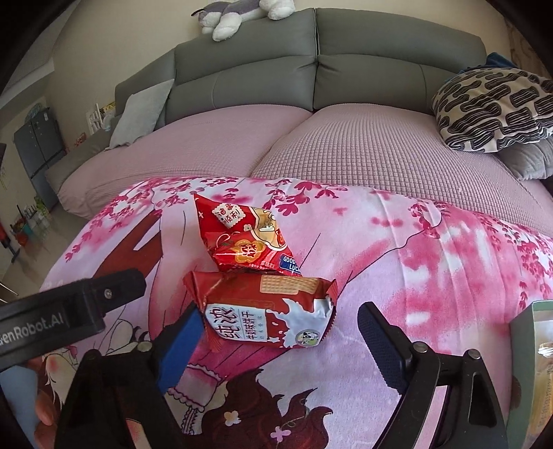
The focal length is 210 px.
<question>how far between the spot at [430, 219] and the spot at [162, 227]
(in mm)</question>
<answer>approximately 275mm</answer>
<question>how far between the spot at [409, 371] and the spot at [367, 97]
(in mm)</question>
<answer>approximately 779mm</answer>
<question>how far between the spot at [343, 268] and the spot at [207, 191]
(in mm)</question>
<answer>approximately 188mm</answer>
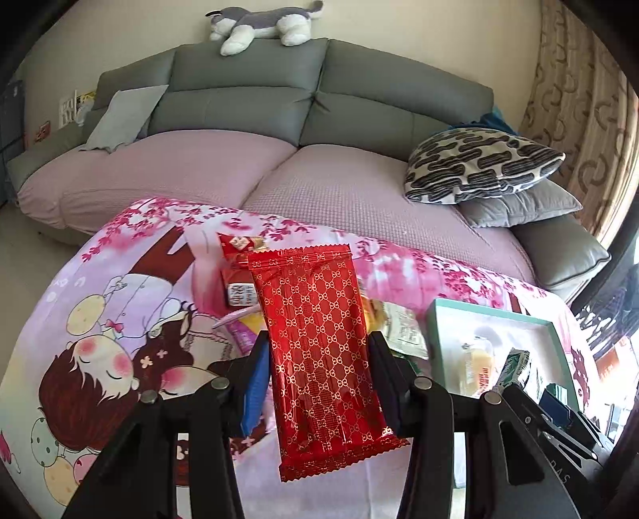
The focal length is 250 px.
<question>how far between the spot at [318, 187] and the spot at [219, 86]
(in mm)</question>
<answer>approximately 803mm</answer>
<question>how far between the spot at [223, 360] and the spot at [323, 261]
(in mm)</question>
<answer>approximately 160mm</answer>
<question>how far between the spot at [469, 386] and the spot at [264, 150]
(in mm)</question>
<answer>approximately 789mm</answer>
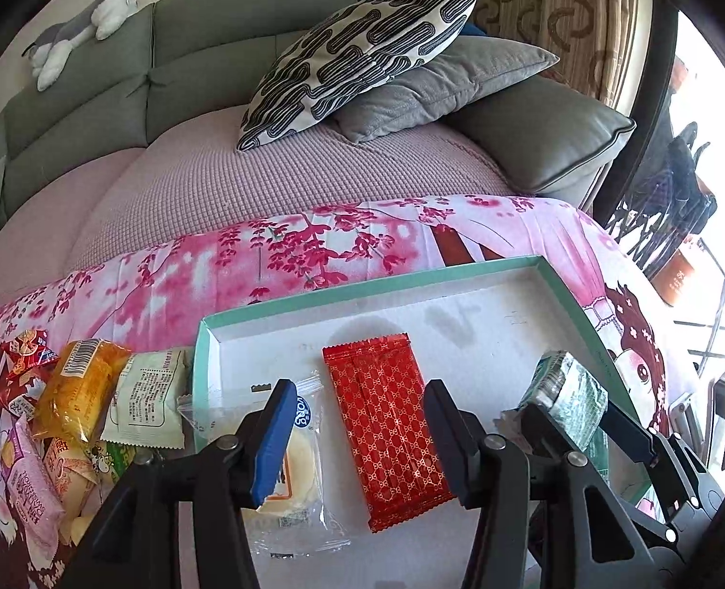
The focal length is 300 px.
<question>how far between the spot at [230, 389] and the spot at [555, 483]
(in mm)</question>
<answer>approximately 187mm</answer>
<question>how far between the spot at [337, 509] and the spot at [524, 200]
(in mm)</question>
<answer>approximately 404mm</answer>
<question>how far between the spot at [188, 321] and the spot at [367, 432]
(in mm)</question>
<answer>approximately 166mm</answer>
